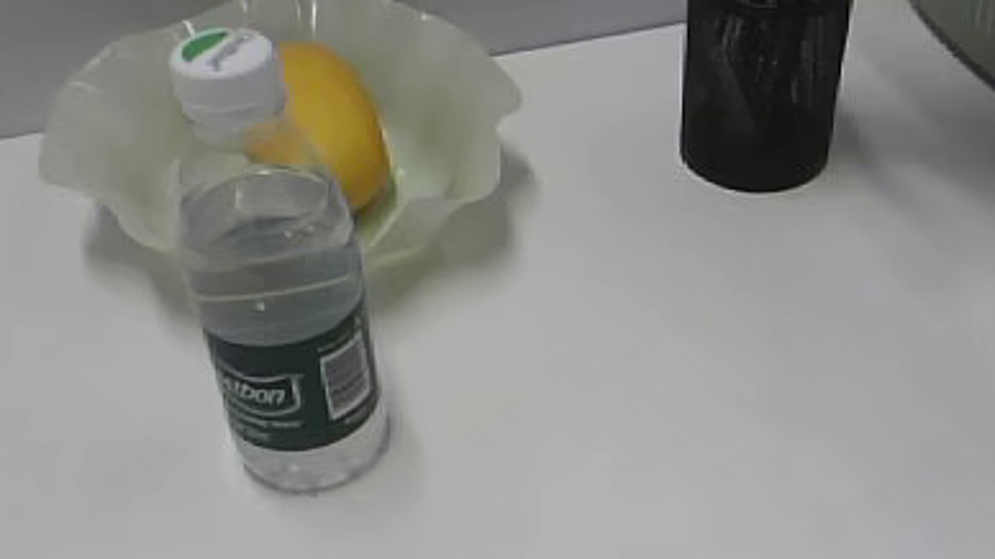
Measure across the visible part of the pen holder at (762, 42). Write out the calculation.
True size ≈ 7.5 cm
Edge pixels: (686, 50), (840, 76)
Size in the image = √((840 − 686)² + (76 − 50)²) = 156 px
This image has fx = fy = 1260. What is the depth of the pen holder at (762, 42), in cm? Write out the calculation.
Depth = focal length × true size / size in the image = 1260 × 7.5 / 156 = 60.6 cm
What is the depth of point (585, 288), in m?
0.58
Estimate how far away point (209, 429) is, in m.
0.51
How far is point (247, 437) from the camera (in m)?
0.47
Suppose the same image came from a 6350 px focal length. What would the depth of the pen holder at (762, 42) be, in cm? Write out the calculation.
Depth = focal length × true size / size in the image = 6350 × 7.5 / 156 = 305.3 cm
